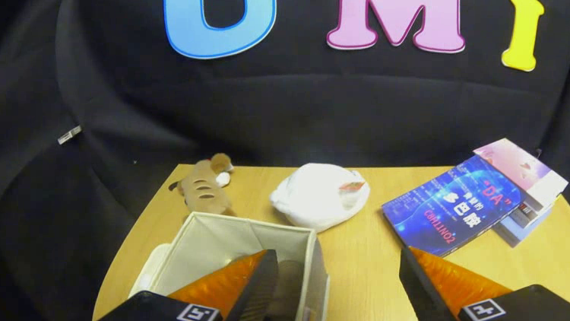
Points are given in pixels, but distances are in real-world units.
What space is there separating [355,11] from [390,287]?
64.8 cm

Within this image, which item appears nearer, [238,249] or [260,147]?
[238,249]

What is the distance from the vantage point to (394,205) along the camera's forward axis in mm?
458

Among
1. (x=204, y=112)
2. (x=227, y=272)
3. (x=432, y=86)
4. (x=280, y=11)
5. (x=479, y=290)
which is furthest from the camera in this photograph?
(x=204, y=112)

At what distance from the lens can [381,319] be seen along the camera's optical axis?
0.300 meters

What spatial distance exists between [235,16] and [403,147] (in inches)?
24.20

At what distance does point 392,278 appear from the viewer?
1.190 feet

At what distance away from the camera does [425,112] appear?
0.589 metres

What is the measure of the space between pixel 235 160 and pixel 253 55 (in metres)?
0.375

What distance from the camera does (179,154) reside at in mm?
806

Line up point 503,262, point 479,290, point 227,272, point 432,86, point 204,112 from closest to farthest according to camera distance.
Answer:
point 479,290, point 227,272, point 503,262, point 432,86, point 204,112

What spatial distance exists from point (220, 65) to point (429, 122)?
23.46 inches

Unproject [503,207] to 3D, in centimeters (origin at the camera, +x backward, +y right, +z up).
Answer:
(-32.9, 40.4, -10.8)

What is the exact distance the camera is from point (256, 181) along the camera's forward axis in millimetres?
658

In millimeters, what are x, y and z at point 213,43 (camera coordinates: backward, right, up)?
(-538, -191, 321)

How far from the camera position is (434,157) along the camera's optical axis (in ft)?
2.219

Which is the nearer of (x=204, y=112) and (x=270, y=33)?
(x=270, y=33)

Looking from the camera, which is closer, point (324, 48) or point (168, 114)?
point (324, 48)

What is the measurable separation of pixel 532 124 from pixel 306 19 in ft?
2.826

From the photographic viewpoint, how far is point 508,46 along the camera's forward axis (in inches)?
16.28

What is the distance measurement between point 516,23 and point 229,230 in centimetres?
91.0

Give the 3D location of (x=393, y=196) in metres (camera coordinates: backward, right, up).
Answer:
(-0.534, 0.248, -0.099)

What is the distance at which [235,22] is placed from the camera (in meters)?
0.498
